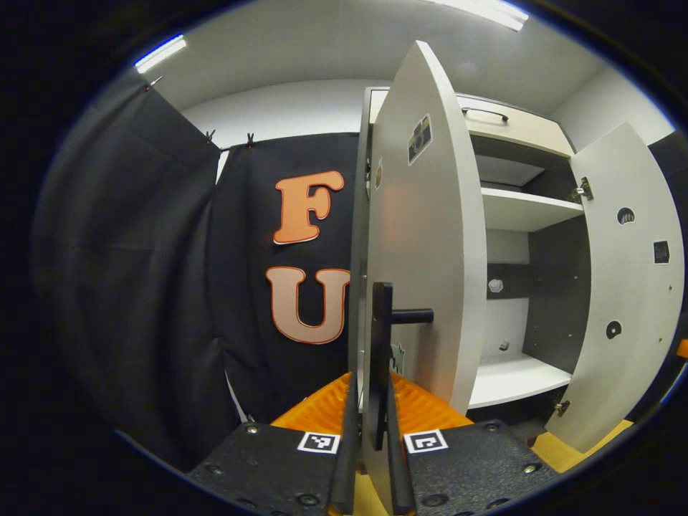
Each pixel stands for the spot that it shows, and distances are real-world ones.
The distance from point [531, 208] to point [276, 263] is 0.82 metres.
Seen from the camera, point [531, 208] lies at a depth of 0.34 metres.
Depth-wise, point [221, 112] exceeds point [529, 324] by 0.54 metres.
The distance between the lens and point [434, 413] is 0.08 metres.
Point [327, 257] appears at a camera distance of 0.81 metres.
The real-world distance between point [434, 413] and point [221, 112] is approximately 1.73 metres.
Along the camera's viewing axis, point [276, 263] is 0.84 metres out.
